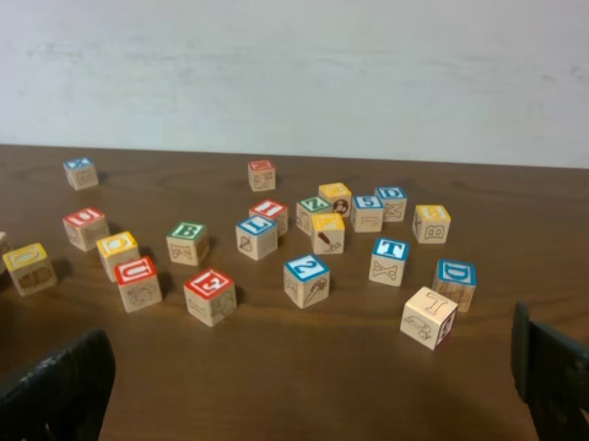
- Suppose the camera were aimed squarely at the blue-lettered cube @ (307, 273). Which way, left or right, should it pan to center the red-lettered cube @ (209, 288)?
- Left
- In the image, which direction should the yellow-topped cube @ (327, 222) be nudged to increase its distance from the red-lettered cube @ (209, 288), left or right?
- Right
